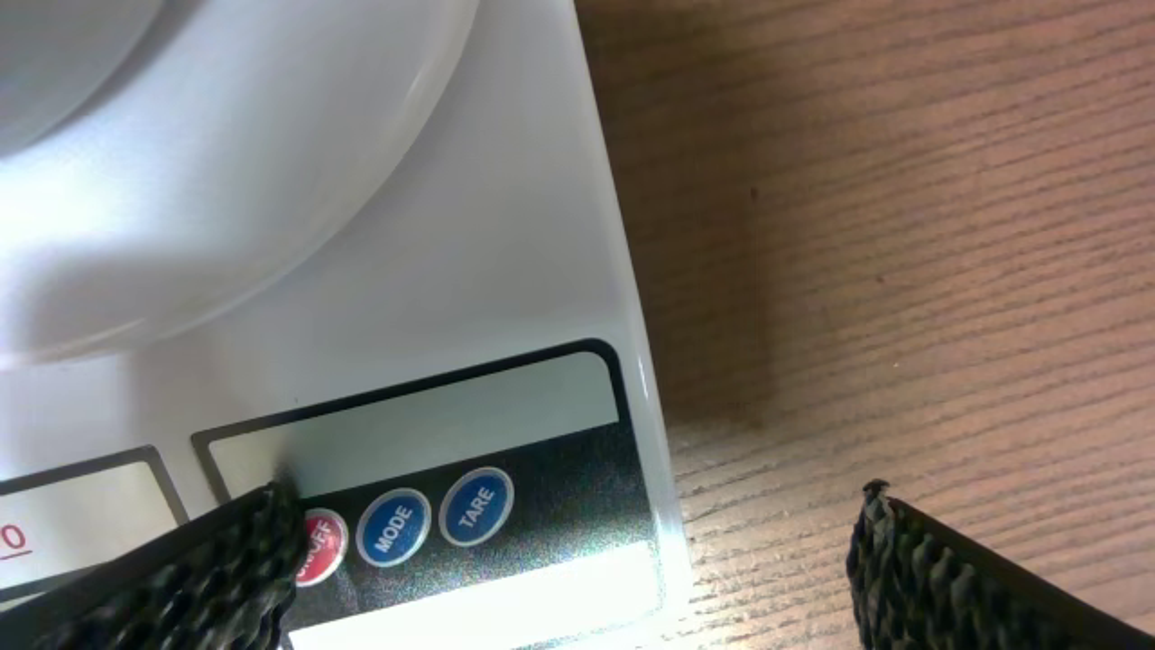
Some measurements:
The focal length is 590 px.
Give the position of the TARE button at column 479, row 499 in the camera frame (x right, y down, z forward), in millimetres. [-17, 29, 98]
